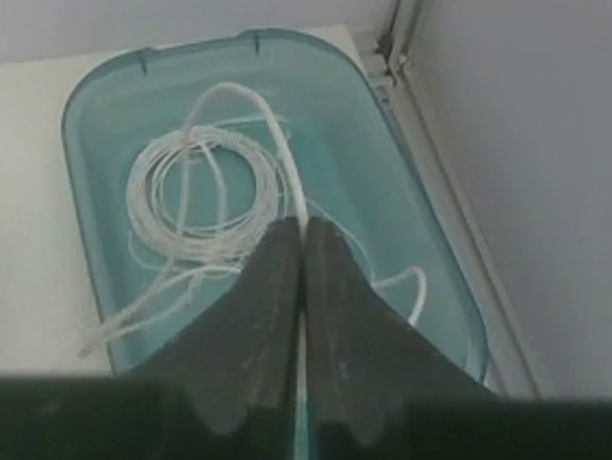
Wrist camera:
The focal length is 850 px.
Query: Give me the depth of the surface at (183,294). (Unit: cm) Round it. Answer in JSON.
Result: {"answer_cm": 68}
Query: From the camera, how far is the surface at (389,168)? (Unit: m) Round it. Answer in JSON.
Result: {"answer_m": 0.69}
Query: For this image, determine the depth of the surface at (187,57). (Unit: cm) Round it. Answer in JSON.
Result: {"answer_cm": 72}
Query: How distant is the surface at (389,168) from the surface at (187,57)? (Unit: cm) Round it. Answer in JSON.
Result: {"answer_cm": 20}
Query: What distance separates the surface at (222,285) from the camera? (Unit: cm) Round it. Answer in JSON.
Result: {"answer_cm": 69}
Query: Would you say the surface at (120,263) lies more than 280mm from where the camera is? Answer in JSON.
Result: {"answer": true}
